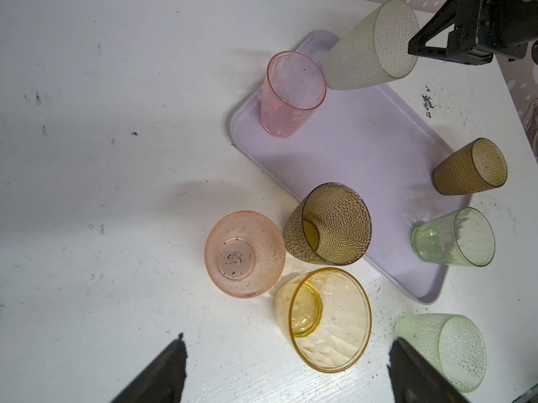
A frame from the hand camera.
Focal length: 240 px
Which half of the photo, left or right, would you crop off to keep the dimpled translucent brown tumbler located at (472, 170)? left
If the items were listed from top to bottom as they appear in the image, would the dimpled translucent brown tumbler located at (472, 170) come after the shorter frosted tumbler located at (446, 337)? no
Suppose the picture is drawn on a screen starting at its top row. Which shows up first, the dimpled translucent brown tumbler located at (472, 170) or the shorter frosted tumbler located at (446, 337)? the dimpled translucent brown tumbler
